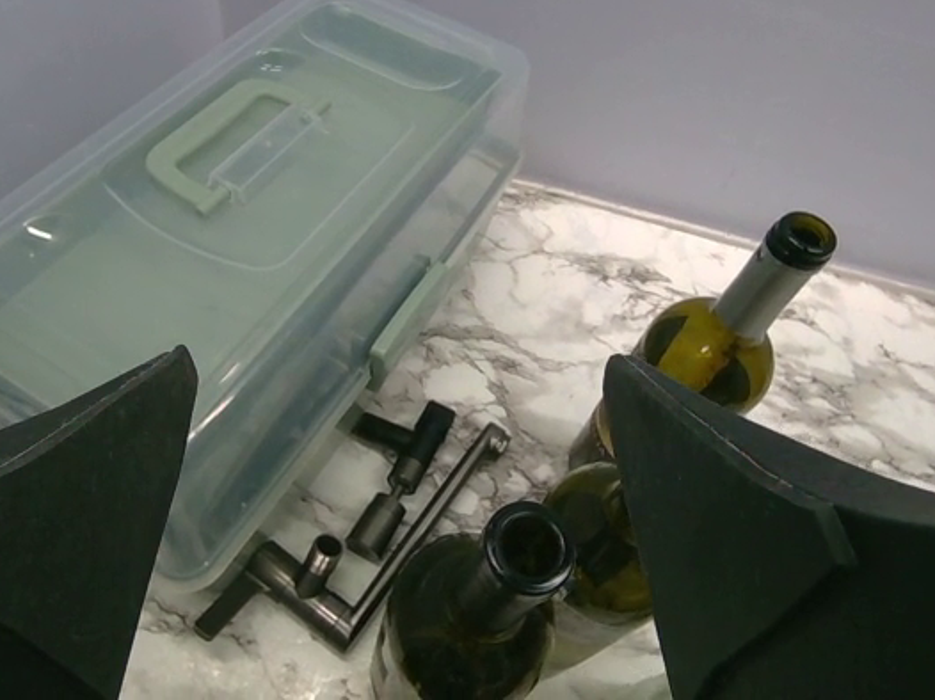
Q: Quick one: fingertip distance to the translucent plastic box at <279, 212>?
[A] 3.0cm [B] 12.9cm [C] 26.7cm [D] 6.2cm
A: C
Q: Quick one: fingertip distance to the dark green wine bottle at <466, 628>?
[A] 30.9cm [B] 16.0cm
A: B
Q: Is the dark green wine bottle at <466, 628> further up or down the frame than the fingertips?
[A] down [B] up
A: A
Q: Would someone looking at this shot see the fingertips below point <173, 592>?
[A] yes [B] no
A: B
